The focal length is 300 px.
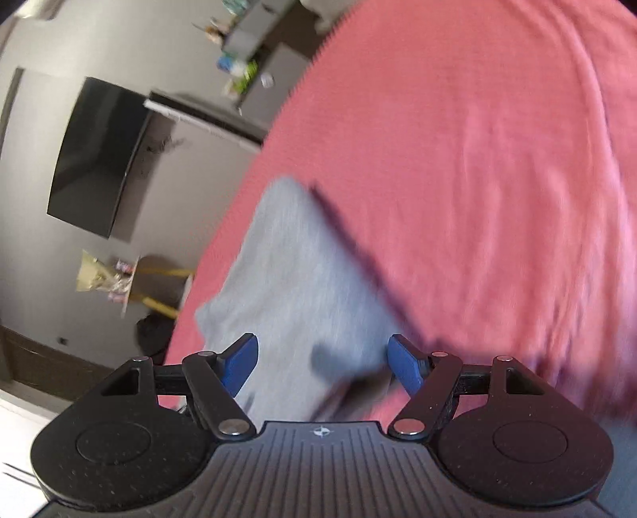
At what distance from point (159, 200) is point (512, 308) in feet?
6.681

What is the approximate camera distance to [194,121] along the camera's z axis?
1316 mm

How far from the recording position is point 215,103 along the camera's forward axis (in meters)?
1.442

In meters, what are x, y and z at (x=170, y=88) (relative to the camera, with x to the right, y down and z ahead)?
(-0.869, -1.028, 1.302)

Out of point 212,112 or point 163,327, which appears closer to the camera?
point 212,112

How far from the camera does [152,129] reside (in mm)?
1456

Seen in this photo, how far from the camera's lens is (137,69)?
115.3cm

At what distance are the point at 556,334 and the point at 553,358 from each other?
0.035 ft

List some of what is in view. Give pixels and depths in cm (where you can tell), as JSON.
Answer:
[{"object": "pants", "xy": [303, 279]}, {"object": "bedspread", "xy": [478, 159], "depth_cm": 16.1}, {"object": "wall television", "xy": [96, 159], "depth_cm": 133.0}]

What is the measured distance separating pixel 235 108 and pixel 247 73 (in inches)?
8.66

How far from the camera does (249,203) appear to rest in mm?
513

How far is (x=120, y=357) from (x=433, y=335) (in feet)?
9.437

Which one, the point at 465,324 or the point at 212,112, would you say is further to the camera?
the point at 212,112

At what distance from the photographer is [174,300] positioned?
2.086 meters

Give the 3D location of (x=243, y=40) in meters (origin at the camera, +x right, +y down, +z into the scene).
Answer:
(-0.376, -1.078, 1.064)

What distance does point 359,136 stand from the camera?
11.16 inches

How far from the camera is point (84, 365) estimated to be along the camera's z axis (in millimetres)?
1976

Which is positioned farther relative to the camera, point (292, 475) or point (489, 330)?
point (489, 330)
